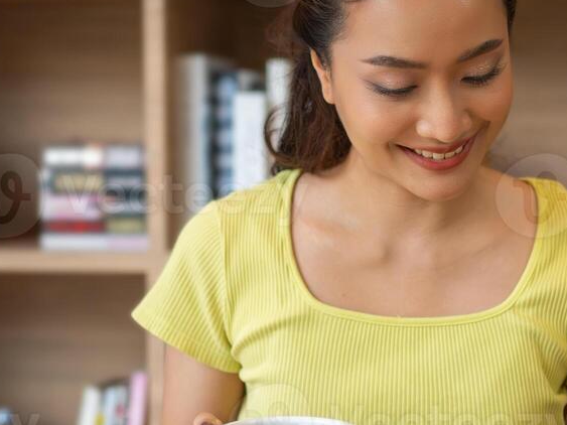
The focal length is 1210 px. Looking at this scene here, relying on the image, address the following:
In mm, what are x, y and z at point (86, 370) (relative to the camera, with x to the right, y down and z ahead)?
(-397, 318, 2464)

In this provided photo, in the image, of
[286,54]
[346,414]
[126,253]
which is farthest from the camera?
[126,253]

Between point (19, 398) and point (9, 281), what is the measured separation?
9.4 inches

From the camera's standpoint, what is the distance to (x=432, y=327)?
1371 mm

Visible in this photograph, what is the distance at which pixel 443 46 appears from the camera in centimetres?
125

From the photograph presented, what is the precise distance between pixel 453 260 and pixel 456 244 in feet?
0.08

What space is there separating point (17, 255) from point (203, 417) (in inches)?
42.3

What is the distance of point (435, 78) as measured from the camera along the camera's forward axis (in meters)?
1.25

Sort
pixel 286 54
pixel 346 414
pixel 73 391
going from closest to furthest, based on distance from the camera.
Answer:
1. pixel 346 414
2. pixel 286 54
3. pixel 73 391

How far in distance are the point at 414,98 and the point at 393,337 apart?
0.92 ft

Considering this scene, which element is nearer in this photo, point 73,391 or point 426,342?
point 426,342

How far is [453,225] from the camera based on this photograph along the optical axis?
146cm

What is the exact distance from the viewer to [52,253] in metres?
2.11

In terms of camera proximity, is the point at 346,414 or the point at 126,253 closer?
the point at 346,414

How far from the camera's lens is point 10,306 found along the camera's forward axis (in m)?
2.51

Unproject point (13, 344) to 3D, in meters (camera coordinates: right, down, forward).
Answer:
(-0.55, 0.27, 2.51)

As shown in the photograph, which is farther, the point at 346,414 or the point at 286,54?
the point at 286,54

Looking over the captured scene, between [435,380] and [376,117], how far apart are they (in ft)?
1.00

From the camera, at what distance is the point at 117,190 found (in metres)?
2.13

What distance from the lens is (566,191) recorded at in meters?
1.53

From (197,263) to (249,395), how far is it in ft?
0.56

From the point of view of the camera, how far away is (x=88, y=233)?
7.03ft

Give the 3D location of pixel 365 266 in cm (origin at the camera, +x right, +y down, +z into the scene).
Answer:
(10, 6, 145)
